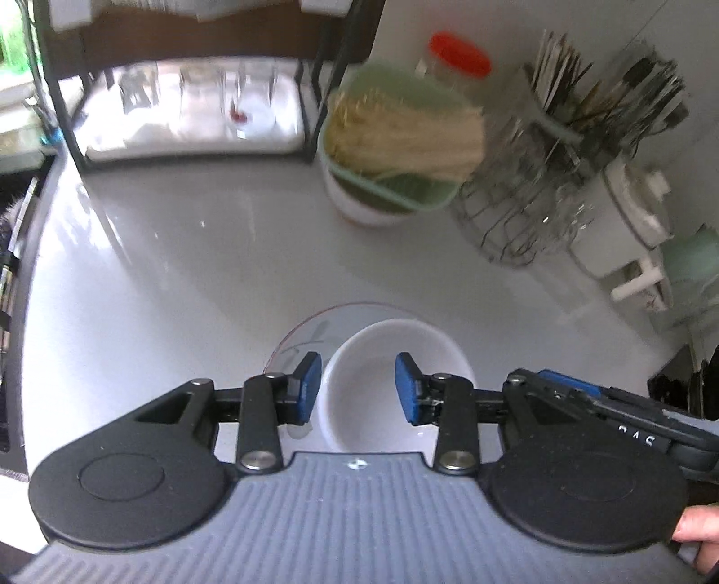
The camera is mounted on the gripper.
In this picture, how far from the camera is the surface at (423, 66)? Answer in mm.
380
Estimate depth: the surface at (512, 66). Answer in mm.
418
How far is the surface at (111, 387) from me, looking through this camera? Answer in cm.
21.9
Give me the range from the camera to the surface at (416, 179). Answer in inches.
11.8
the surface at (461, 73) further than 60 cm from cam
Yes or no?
No
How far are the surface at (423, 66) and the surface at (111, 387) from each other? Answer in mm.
506
